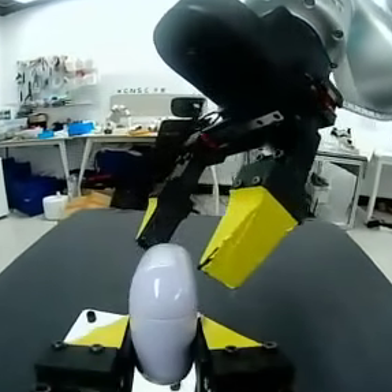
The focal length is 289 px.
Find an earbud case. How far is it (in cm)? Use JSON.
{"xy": [163, 301], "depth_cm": 8.6}
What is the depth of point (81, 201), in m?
2.469
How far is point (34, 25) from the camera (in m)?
2.841
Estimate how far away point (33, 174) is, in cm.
311.3
